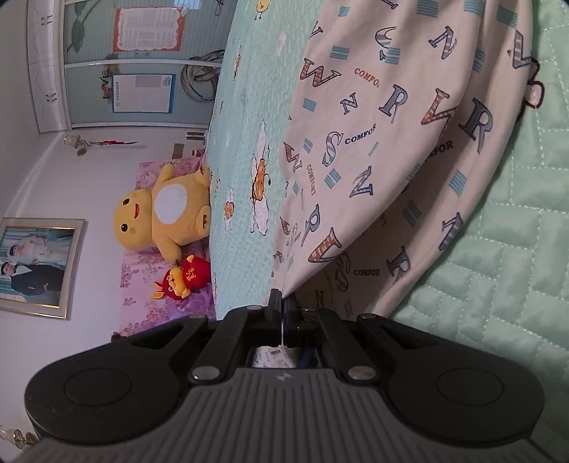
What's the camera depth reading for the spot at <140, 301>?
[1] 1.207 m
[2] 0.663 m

1

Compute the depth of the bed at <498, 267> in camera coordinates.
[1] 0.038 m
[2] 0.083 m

2

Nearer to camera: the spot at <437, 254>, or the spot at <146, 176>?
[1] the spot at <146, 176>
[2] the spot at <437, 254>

2

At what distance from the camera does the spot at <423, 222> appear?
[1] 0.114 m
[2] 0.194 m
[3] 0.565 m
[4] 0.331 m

1

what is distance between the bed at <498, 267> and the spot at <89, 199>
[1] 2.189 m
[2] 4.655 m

1

